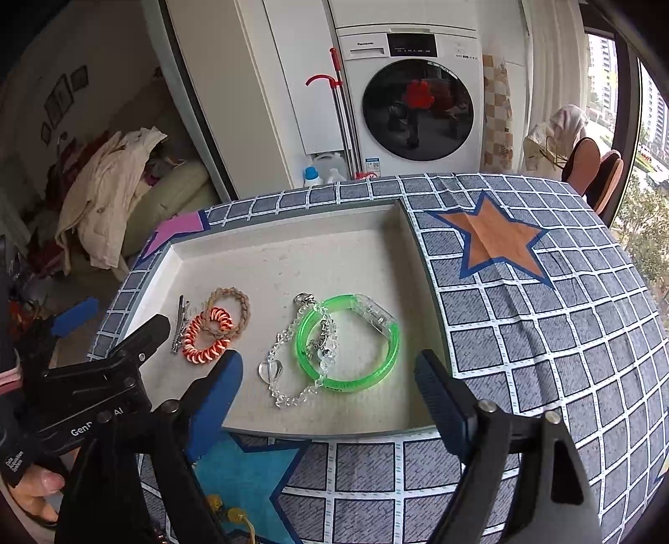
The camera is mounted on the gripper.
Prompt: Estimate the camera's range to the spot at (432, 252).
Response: The spot at (432, 252) sits about 237 millimeters away.

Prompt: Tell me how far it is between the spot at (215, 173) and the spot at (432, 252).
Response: That's roughly 1032 millimeters.

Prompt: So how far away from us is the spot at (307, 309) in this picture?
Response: It's 205 millimeters away.

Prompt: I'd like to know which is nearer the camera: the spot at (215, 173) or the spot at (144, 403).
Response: The nearer one is the spot at (144, 403).

